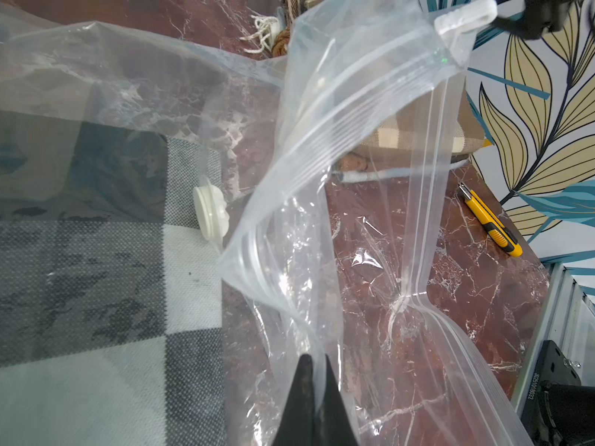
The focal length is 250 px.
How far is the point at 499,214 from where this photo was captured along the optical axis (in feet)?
1.542

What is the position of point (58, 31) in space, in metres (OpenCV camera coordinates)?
(-0.226, -0.170, 0.251)

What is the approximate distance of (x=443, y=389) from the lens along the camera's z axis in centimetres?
26.9

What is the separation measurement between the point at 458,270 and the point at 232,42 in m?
0.440

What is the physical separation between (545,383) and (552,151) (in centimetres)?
38.5

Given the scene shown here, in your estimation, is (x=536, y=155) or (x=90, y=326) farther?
(x=536, y=155)

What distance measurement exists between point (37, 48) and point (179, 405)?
308 millimetres

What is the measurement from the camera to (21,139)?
0.658 feet

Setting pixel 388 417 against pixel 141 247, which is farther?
pixel 388 417

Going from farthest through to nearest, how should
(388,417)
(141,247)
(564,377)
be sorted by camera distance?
1. (564,377)
2. (388,417)
3. (141,247)

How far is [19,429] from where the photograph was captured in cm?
14.7

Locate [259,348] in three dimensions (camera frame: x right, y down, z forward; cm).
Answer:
(-3.1, 9.7, 20.9)

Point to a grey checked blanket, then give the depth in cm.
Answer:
(73, 278), 17.6 cm

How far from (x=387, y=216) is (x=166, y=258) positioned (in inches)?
10.49

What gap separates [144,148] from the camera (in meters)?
0.238

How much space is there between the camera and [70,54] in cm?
24.7

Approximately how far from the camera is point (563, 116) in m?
0.418

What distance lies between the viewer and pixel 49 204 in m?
0.187

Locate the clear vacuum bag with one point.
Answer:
(358,128)
